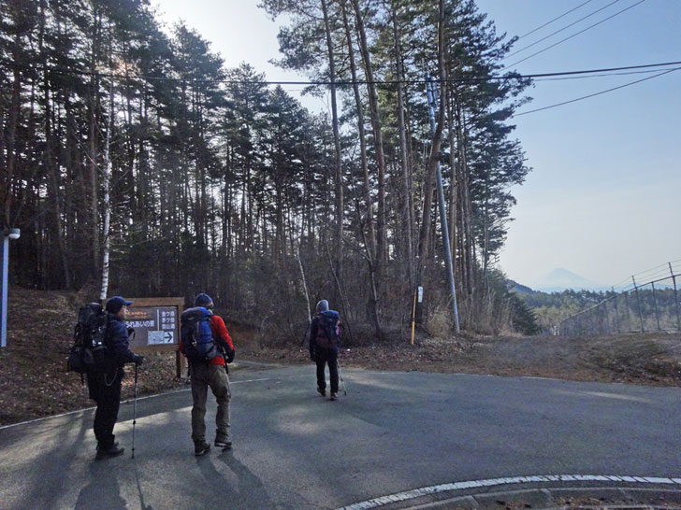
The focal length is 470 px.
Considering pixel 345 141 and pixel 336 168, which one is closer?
pixel 336 168

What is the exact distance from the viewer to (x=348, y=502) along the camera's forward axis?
4.18m

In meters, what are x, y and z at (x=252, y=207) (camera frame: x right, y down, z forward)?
(-6.88, -3.68, 36.50)

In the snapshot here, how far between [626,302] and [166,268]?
27.4 m

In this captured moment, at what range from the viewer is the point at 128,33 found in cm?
2095

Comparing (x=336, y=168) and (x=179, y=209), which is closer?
(x=336, y=168)

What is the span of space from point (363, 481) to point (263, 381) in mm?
6994

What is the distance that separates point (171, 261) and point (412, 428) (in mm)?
29048

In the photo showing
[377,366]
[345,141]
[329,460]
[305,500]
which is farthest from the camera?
[345,141]

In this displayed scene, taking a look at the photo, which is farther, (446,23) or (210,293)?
(210,293)

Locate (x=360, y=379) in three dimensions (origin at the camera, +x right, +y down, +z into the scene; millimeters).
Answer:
(468, 2904, 10898)

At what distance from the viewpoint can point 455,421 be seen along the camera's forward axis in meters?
6.86

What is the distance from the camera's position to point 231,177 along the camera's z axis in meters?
34.5

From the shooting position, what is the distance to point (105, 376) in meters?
5.55

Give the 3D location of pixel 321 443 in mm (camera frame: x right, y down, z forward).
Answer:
(-241, 2374, 5902)

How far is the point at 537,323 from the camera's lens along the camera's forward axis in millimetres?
52938

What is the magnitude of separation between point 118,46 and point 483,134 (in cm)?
2221

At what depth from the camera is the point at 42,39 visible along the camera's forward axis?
20.3 meters

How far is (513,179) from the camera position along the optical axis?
34375 millimetres

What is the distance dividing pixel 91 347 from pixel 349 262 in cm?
1650

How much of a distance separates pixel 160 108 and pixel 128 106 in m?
2.52

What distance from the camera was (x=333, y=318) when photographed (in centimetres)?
857

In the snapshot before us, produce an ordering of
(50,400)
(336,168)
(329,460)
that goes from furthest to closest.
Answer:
(336,168), (50,400), (329,460)
